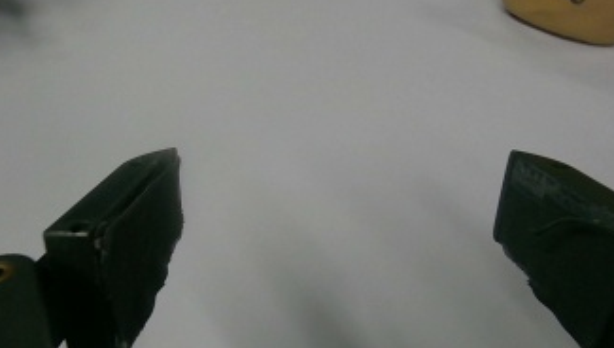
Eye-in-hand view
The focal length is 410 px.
Q1. Pick the farther one: the spot at <426, 237> or the spot at <380, 93>.
A1. The spot at <380, 93>, I'd say.

Q2. How far into the scene is the spot at <613, 19>, counting from the camera?
A2. That's 21.8cm.

Q3. Depth of the spot at <214, 99> from the viewer?
A3. That's 25.4cm.

Q4. Am I right that the spot at <95, 19> is closer to the camera than the spot at <240, 48>, or not? (Y/N)
A4. N

Q5. Report the depth value at the spot at <414, 146>.
A5. The depth is 20.9cm.

